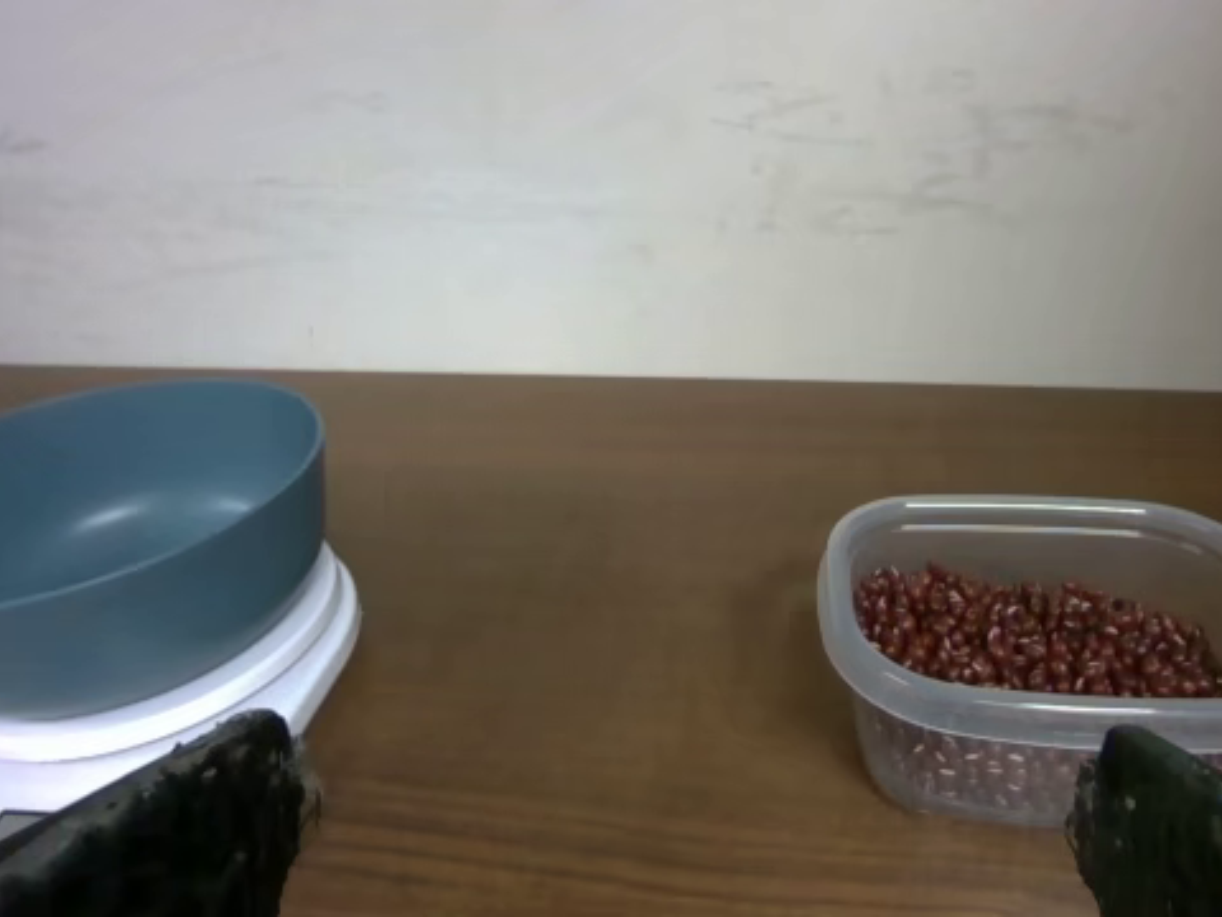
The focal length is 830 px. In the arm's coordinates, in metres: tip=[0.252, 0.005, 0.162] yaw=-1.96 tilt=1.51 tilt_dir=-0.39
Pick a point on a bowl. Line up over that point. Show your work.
Bowl: at (100, 541)
Going straight down, the gripper lands: below the picture
Error right in the picture ≈ -0.274 m
Error up in the picture ≈ 0.235 m
Picture right, in the arm's axes = (cos(yaw), sin(yaw)) = (cos(-1.96), sin(-1.96)) = (-0.379, -0.925)
Picture up, in the arm's axes = (-sin(yaw), cos(yaw)) = (0.925, -0.379)
Move = error right × picture right + error up × picture up = -0.274 × (-0.379, -0.925) + 0.235 × (0.925, -0.379) = (0.321, 0.164) m
Target = tip + move = (0.252, 0.005) + (0.321, 0.164) = (0.573, 0.169) m
Distance to move = √(0.321² + 0.164²) = 0.360 m
Lined up already (within 0.02 m)? 0.360 ≥ 0.02, so no
